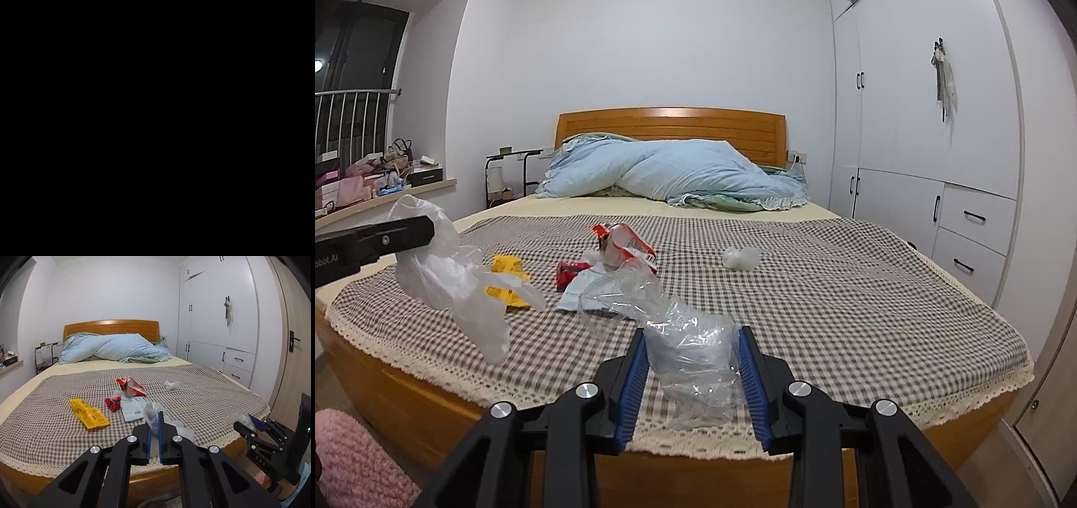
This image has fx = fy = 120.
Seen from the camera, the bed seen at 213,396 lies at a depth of 580 mm.
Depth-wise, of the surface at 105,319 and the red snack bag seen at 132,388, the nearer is the red snack bag seen at 132,388.
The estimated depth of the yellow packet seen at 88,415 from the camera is 343 mm.
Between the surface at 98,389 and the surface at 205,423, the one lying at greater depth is the surface at 98,389.
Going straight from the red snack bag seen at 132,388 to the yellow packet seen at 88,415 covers 225 mm.
